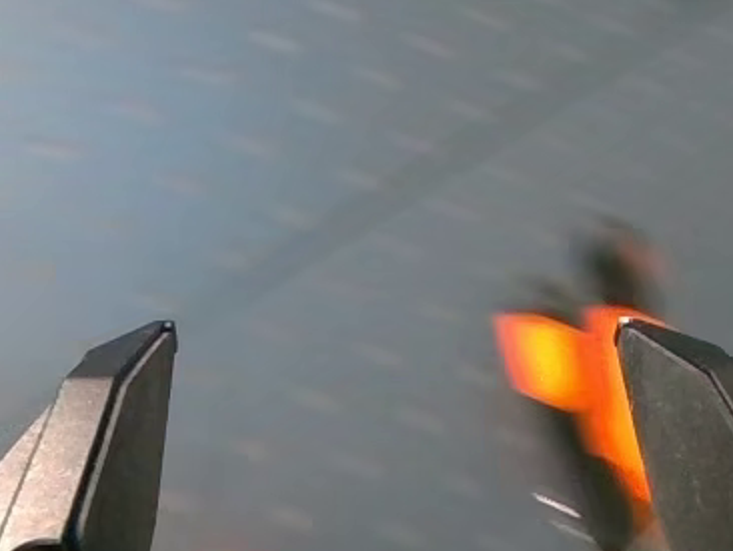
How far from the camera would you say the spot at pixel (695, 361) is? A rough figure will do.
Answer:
10 cm
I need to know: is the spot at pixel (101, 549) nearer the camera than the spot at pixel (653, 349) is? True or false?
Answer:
true
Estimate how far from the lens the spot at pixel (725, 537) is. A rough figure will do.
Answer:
9 cm
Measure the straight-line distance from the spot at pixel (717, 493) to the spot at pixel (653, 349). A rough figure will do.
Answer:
3 cm
